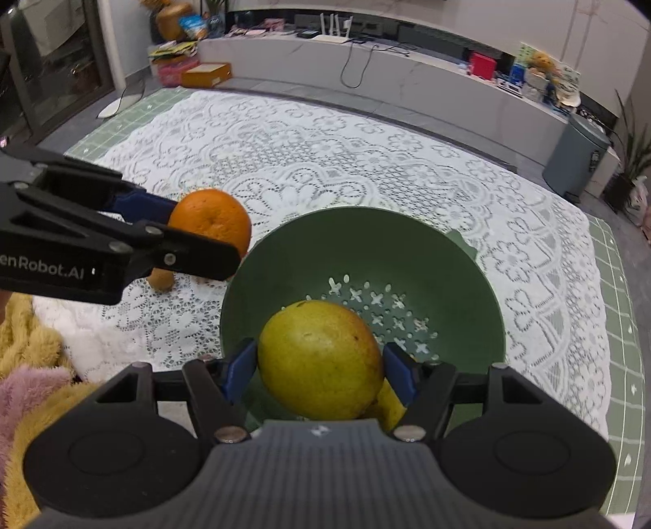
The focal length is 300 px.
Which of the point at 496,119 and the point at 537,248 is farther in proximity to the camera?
the point at 496,119

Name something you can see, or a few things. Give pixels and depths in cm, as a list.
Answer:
- yellow-green fruit (322, 360): 12.1 cm
- bowl (366, 244): 27.2 cm
- orange (212, 222): 14.0 cm

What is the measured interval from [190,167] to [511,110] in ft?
5.170

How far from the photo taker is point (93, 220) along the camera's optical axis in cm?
8.2

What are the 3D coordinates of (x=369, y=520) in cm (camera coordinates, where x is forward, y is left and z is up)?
(3.3, -0.7, -3.6)

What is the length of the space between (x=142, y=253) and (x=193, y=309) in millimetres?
200

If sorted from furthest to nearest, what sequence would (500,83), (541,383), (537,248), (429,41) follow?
(429,41) → (500,83) → (537,248) → (541,383)

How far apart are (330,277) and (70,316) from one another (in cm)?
30.3

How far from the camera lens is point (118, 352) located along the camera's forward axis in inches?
9.64

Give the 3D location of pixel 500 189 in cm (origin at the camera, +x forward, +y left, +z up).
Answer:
(42.3, -29.4, 13.7)

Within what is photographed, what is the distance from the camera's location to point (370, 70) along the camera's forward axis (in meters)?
1.397

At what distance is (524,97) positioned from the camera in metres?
1.146

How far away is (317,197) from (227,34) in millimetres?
2177

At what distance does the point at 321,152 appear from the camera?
17.52 inches

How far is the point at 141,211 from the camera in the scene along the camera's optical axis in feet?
0.478

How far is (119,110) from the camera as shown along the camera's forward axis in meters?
1.095

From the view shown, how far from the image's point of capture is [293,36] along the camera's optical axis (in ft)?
4.811

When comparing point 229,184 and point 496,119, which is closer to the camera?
point 229,184
